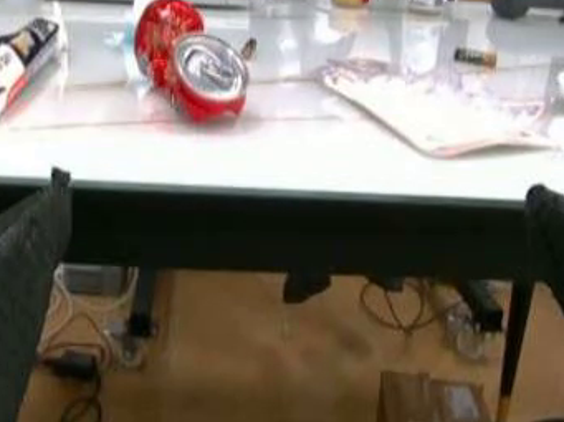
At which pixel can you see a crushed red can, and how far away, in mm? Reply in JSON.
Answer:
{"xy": [192, 63], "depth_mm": 351}

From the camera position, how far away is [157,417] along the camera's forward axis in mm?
1288

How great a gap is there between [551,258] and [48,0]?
29.16 inches

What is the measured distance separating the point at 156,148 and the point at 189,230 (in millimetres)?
44

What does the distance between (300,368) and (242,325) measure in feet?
0.72

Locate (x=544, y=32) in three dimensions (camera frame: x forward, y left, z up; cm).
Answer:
(75.9, -36.2, 18.5)

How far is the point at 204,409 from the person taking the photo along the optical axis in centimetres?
133.0

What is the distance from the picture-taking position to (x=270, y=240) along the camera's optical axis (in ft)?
1.00

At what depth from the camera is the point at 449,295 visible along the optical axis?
1794 mm

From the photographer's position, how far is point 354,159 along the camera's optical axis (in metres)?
0.32

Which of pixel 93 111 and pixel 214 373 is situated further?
pixel 214 373

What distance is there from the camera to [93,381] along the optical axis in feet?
4.45

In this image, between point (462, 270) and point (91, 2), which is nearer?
point (462, 270)

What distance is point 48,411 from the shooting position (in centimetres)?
126.7

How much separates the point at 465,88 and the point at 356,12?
0.37 meters

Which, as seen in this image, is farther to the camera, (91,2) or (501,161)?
(91,2)

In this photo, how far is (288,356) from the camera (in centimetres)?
151.6

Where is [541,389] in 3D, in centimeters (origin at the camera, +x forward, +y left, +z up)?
(149.8, -69.6, -36.0)
